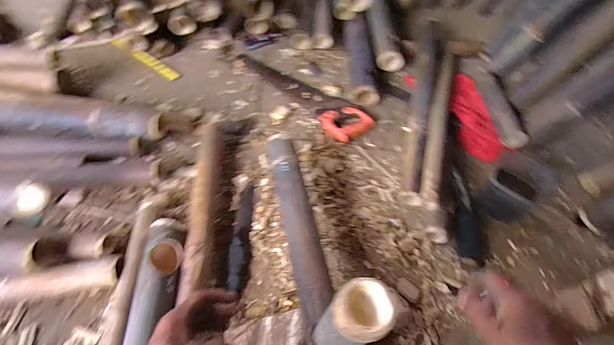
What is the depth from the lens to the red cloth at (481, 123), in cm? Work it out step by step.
Edges: (455, 75), (497, 160)
Actual size across the view ≈ 27.7 cm
Apparent size = √((497 − 455)² + (160 − 75)²) = 95 px
Focal length ≈ 320 px
Distance = focal length × actual size ÷ apparent size = 320 × 27.7 ÷ 95 = 93.3 cm
